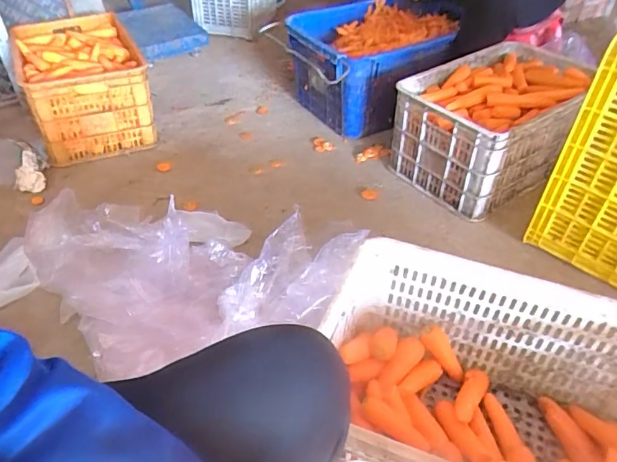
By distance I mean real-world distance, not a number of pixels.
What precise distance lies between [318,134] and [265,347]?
120.9cm

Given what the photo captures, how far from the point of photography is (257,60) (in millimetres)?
1809

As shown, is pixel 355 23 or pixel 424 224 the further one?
pixel 355 23

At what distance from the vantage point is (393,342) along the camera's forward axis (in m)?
0.881

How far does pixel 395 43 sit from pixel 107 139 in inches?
35.63

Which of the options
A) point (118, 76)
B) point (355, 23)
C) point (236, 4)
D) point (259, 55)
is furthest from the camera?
point (236, 4)

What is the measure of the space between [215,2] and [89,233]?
1797mm

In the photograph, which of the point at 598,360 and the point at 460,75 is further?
the point at 460,75

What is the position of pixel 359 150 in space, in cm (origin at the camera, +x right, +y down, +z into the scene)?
(15.8, -25.3, 151.9)

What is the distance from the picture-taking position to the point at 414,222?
1279 millimetres

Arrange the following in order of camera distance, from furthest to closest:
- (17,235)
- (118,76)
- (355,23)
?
(355,23) → (118,76) → (17,235)

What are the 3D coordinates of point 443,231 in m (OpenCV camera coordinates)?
(0.347, 0.000, 1.249)

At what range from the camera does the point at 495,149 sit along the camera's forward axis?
1143 millimetres

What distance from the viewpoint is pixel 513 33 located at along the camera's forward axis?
1.504m

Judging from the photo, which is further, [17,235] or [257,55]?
[257,55]

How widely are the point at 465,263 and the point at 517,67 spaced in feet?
2.909

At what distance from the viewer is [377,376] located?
33.05 inches

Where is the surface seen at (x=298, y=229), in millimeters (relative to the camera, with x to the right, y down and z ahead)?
(-18, -2, 902)

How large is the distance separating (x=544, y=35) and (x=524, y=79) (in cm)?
43.1

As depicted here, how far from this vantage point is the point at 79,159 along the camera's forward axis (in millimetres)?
1438

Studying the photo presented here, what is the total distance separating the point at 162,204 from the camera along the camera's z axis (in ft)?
4.259

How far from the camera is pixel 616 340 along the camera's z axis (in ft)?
2.504

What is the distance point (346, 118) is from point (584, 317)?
0.964 meters
